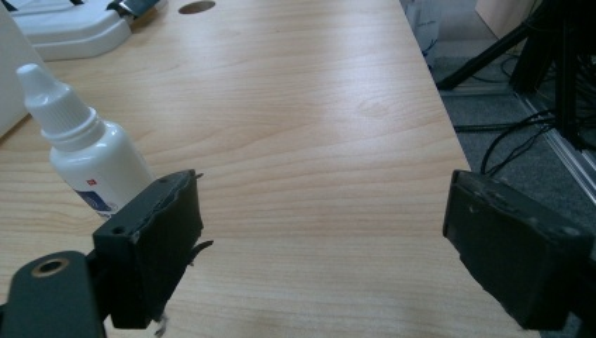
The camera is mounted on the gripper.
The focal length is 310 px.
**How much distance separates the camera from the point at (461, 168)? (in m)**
0.158

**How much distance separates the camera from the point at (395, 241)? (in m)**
0.133

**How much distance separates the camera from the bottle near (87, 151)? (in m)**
0.124

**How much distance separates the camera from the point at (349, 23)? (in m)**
0.308

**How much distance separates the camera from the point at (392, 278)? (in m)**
0.122

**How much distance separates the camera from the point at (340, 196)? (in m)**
0.154

